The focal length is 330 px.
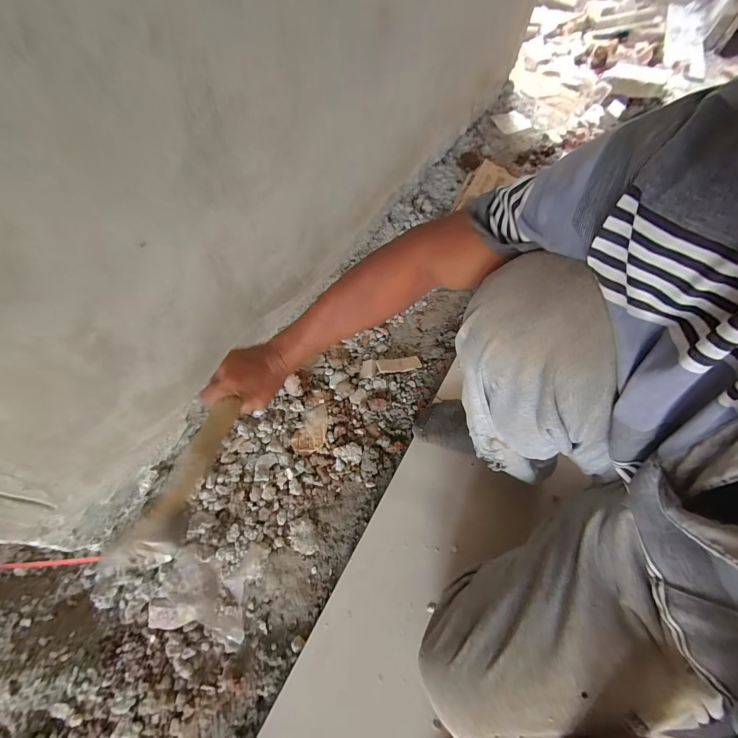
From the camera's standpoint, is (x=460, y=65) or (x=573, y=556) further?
(x=460, y=65)

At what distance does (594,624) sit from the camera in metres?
0.320

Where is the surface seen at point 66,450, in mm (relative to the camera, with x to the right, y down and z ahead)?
(-344, 93, 372)

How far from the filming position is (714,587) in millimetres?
208

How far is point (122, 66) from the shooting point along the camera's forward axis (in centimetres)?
25.9

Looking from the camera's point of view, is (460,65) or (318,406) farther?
(460,65)

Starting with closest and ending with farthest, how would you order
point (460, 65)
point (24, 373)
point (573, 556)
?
point (24, 373), point (573, 556), point (460, 65)

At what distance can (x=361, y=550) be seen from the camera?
501 millimetres

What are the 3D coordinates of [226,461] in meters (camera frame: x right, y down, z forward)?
(-0.248, 0.162, 0.571)

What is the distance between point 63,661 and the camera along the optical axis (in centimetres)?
43.9

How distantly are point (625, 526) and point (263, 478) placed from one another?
19.53 inches

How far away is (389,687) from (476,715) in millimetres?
147

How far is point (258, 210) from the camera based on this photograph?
1.549 ft

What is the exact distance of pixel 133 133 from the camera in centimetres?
28.4

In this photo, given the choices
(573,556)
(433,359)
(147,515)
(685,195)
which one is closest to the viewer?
(685,195)

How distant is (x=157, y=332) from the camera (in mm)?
404

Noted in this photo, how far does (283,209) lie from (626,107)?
6.118 ft

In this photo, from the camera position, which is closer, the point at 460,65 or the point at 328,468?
the point at 328,468

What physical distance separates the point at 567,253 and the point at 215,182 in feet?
1.241

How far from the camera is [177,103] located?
30.5cm

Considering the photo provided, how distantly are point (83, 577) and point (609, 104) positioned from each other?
7.682ft

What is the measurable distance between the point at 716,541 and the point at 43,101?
50.0 centimetres

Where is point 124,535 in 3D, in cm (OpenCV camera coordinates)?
(-39.1, 26.7, 52.3)
